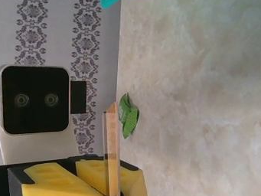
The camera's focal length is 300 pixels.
<question>Point [197, 169] vs point [119, 10]: is the first one farther from the camera?</question>
<answer>No</answer>
<question>Point [147, 172] vs point [83, 37]: is the first one farther from the camera?</question>
<answer>No</answer>
<question>Point [145, 162] vs point [6, 93]: is the first one farther from the camera?</question>
<answer>Yes</answer>
<question>For the log: distance between point [83, 37] and point [6, 93], in mm?</question>
<answer>615 millimetres</answer>
<question>How far does point [18, 145] lie from the point of view of this shot, in mm?</question>
<answer>184 millimetres</answer>
